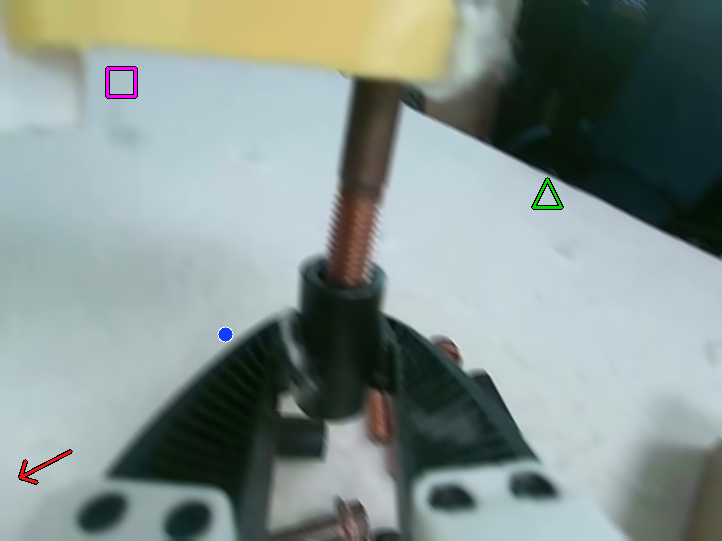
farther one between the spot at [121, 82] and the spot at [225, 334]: the spot at [121, 82]
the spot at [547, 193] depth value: 18.4 inches
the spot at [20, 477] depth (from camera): 8.0 inches
